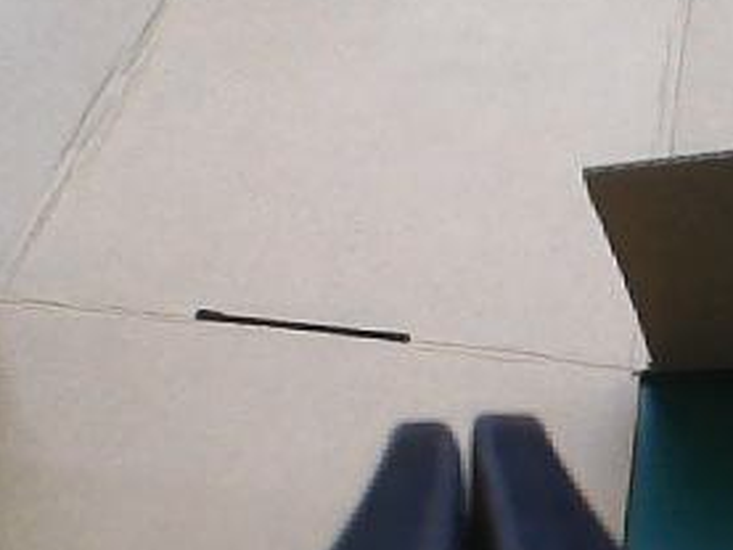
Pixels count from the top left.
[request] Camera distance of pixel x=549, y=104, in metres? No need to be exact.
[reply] The camera is 0.40 metres from pixel x=549, y=104.
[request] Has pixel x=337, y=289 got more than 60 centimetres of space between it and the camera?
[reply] No.
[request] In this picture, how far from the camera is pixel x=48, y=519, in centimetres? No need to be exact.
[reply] That's 32 centimetres.
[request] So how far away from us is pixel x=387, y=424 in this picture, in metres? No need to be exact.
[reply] 0.33 metres, roughly.
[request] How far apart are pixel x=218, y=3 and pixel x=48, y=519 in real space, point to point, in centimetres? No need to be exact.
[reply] Roughly 20 centimetres.
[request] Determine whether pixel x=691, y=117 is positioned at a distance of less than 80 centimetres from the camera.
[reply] Yes.
